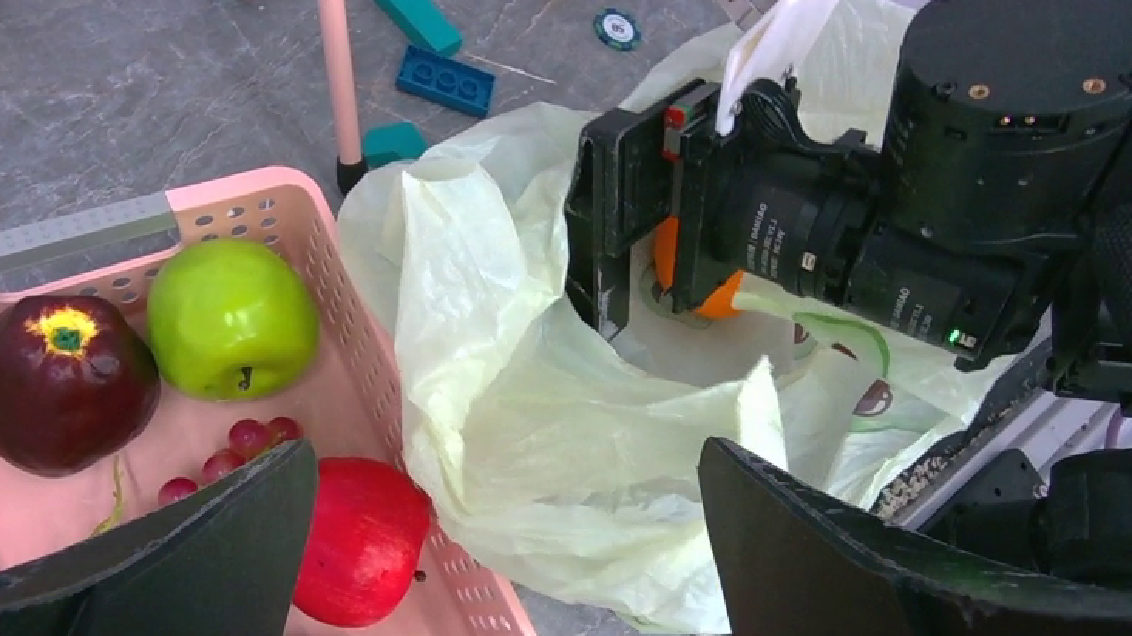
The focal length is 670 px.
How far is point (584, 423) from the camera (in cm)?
24.4
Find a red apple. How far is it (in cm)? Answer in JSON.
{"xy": [360, 541], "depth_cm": 28.2}
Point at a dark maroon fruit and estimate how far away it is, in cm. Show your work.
Position in the image: (59, 383)
Edge pixels: (2, 314), (110, 453)
Size in the image = sqrt((110 - 2)^2 + (453 - 314)^2) = 176 px
Actual size: about 7.0 cm
Distance from the camera = focal length * actual size / size in the image = 670 * 7.0 / 176 = 26.6 cm
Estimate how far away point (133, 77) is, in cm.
39.4
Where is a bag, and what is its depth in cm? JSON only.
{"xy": [545, 417], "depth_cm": 24.7}
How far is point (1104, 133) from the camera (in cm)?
15.9
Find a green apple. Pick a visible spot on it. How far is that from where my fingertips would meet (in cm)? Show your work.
Where the fingertips would meet: pixel (506, 455), depth: about 14.9 cm
Green apple: pixel (232, 317), depth: about 29.4 cm
Forward = object depth - fingertip depth = 29.4 - 14.9 = 14.5 cm
Right of the fingertips: about -12.3 cm
Down from the fingertips: about -4.3 cm
Straight-line distance = sqrt(forward^2 + right^2 + down^2) = sqrt(14.5^2 + (-12.3)^2 + (-4.3)^2) = 19.5 cm
